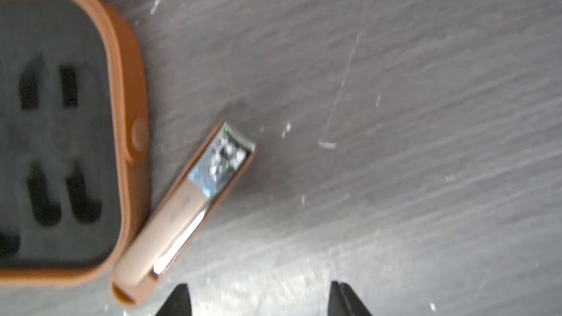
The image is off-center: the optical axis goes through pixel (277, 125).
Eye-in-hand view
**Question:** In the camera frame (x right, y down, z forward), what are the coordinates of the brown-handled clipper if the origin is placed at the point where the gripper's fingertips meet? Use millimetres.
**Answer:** [-21, -38, 24]

